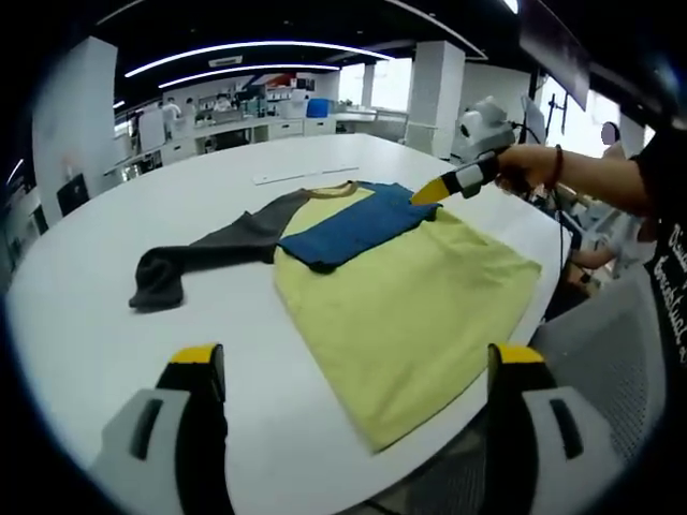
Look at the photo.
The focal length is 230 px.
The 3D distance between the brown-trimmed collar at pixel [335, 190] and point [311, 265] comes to 9.4 inches.
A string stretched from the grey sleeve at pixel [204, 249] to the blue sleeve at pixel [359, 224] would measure 9.3 inches.
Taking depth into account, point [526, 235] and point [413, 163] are 18.6 inches apart.
